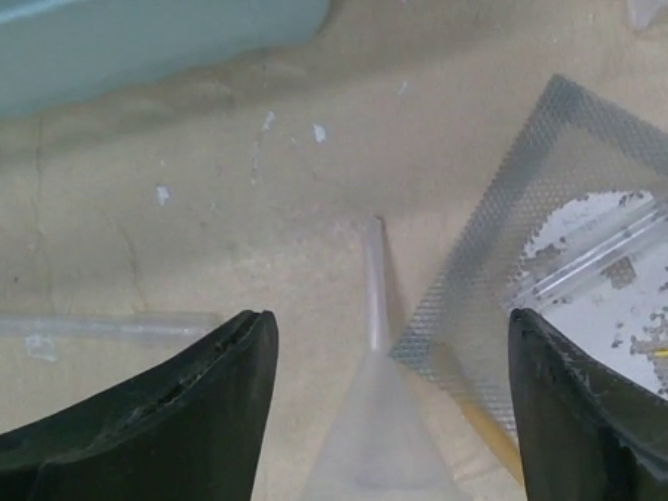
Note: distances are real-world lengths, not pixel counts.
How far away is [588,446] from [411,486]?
187mm

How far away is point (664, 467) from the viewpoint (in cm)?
5.9

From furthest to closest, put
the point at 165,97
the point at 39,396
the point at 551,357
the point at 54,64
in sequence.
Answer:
the point at 39,396 > the point at 165,97 > the point at 54,64 > the point at 551,357

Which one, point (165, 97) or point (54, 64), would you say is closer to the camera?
point (54, 64)

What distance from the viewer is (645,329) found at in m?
0.22

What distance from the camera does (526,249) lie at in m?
0.23

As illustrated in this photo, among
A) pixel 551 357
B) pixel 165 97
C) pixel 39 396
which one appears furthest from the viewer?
pixel 39 396

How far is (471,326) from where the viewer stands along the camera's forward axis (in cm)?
24.1

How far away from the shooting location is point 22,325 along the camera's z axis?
29.1cm

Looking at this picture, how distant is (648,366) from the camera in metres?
0.22

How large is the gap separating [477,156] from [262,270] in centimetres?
9.7

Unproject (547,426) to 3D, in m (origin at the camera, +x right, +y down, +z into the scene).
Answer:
(0.035, 0.028, 0.101)

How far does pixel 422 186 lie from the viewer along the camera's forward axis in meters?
0.24

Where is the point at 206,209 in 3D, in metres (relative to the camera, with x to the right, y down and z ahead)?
(-0.050, -0.017, 0.268)

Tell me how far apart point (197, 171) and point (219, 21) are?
0.08 metres

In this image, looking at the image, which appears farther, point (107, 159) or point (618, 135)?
point (107, 159)

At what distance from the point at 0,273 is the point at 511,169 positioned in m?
0.22

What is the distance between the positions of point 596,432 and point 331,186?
18.6 centimetres

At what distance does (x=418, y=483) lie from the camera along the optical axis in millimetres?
251

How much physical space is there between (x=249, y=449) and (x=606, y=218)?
0.16 m

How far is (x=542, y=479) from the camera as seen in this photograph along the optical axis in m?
0.11

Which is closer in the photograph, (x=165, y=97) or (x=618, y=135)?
(x=618, y=135)

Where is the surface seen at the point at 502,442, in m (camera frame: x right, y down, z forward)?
(0.065, 0.073, 0.241)
